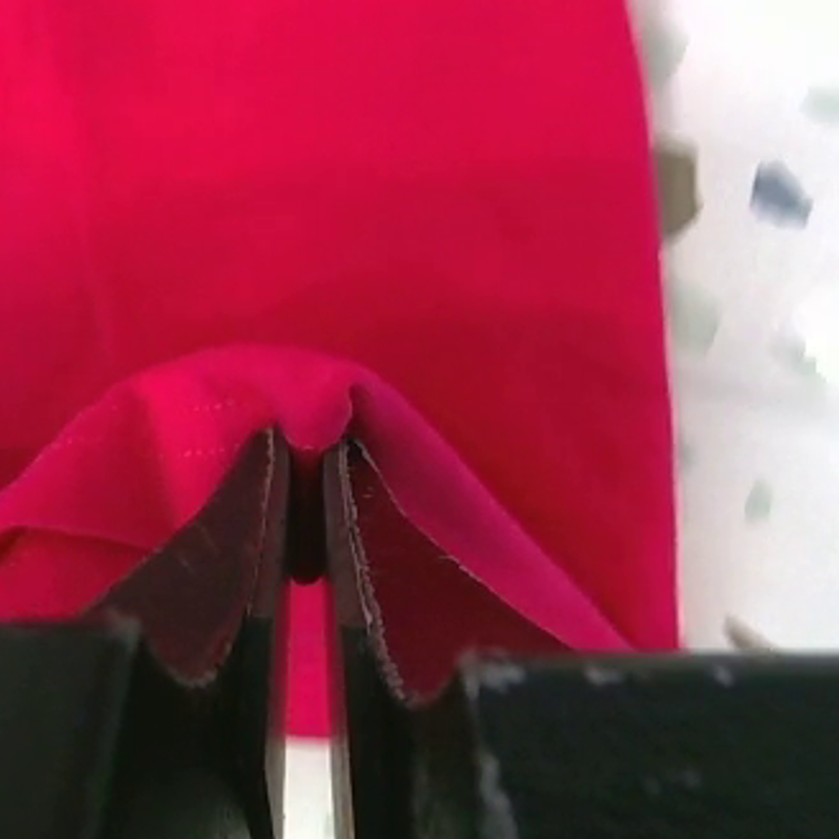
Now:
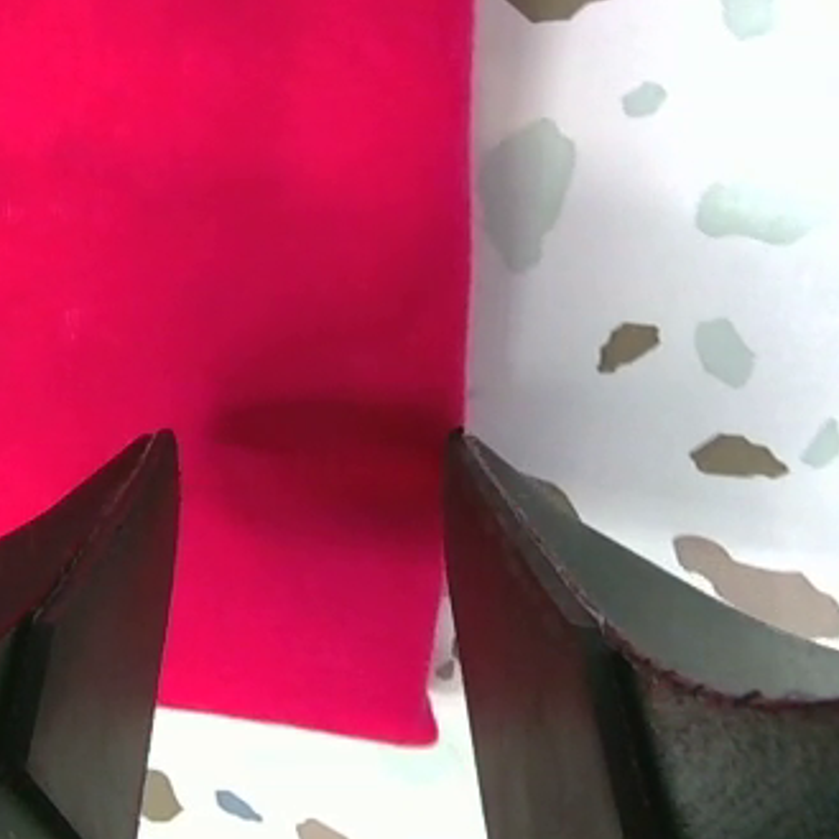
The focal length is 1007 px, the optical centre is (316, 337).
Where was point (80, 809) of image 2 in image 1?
on the gripper
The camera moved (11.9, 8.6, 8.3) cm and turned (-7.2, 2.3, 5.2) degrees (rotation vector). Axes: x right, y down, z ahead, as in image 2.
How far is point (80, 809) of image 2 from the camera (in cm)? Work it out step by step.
Same point in image 1: it moves with the camera, so can't triangulate
Estimated depth: about 8.8 cm
